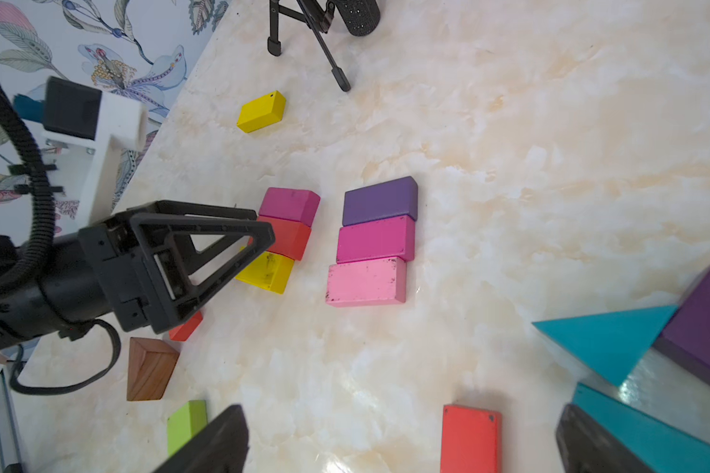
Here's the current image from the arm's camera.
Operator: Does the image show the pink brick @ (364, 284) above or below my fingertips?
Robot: above
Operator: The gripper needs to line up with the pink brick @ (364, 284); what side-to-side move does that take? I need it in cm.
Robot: 2.7 cm left
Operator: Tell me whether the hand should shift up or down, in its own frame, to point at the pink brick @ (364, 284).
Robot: down
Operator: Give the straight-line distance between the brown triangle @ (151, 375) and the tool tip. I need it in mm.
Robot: around 319 mm
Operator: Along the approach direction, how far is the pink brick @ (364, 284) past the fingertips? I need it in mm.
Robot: around 129 mm
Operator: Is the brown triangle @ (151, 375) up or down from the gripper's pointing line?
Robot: down
